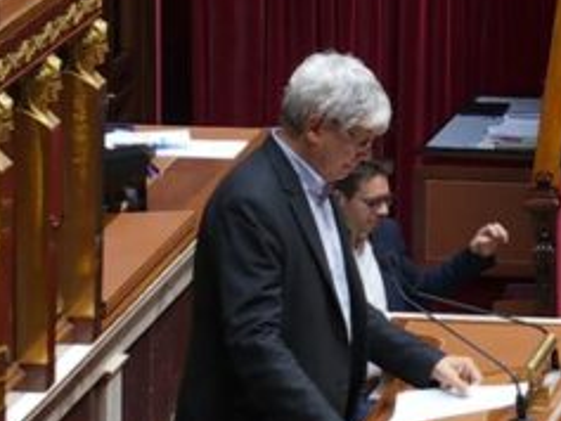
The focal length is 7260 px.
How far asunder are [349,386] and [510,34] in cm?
1479

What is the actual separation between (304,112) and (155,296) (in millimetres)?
3463

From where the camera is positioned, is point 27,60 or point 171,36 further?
point 171,36

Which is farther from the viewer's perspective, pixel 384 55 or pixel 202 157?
pixel 384 55

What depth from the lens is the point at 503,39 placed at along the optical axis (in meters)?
25.2

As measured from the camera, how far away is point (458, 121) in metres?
22.4

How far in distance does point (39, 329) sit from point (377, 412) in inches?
61.2

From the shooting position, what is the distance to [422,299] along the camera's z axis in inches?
545

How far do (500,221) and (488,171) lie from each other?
25cm

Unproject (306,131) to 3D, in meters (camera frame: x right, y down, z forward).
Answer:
(0.04, -0.11, 10.08)

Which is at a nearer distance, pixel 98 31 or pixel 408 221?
pixel 98 31

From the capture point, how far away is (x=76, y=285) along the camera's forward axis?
12571mm

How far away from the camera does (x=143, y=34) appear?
24196 millimetres

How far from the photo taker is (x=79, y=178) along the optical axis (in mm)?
12460

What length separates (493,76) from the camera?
2528 cm

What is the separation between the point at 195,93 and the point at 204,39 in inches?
9.4

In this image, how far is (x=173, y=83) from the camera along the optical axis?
83.8ft

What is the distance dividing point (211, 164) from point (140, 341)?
2.04m

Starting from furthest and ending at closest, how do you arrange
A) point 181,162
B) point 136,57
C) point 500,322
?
point 136,57
point 181,162
point 500,322

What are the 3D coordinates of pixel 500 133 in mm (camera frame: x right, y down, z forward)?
(666, -233, 21940)

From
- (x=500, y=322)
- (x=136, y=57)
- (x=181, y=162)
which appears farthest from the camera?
(x=136, y=57)

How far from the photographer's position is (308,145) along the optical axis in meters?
10.1

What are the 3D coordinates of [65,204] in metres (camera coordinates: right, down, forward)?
(-0.37, -0.01, 12.34)
